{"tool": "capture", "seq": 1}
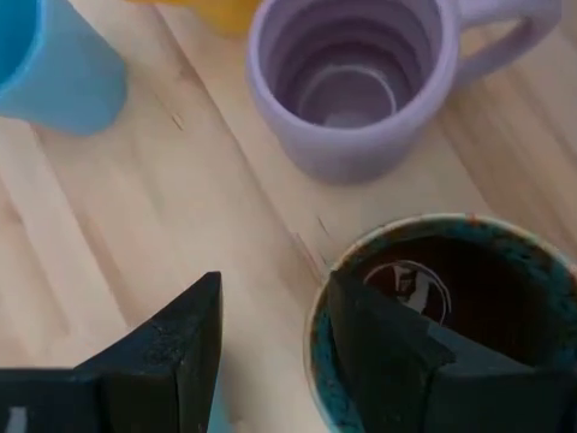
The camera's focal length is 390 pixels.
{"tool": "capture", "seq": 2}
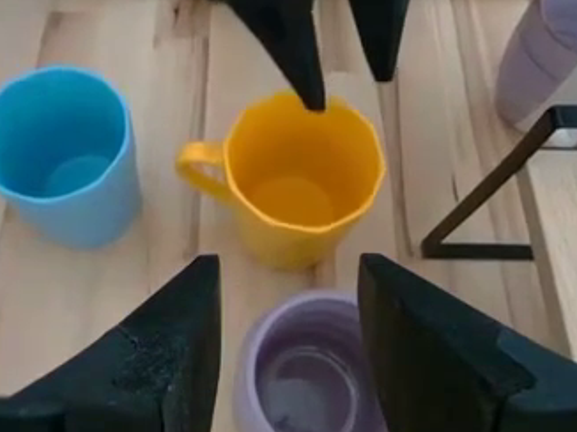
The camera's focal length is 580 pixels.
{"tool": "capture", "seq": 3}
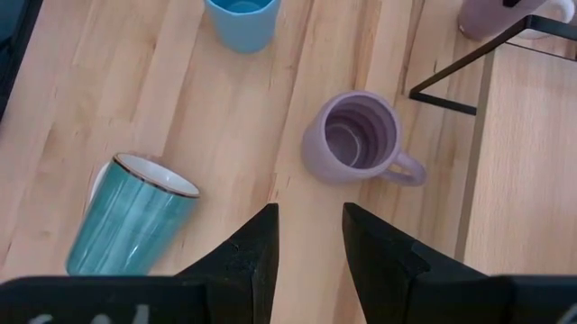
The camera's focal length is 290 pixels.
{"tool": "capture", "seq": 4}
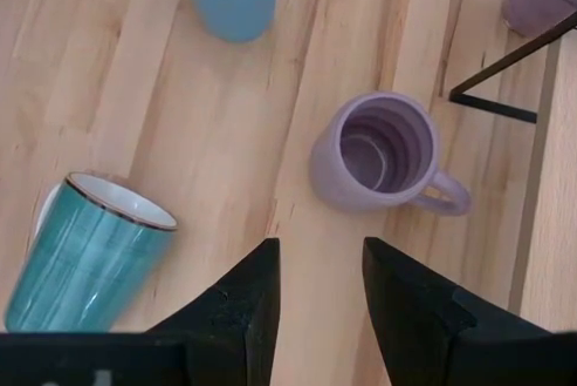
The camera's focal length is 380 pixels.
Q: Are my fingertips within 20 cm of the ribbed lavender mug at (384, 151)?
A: No
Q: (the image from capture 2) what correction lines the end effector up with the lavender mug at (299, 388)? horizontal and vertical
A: 2.7 cm right, then 18.7 cm down
